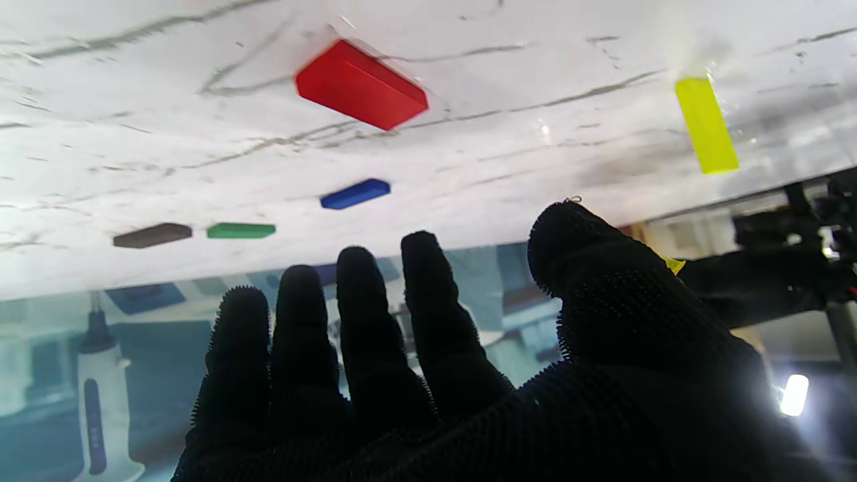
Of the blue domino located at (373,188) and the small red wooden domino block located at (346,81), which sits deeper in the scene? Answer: The blue domino
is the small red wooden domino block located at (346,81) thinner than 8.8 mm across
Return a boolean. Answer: False
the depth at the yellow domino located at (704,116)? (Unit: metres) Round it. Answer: 0.16 m
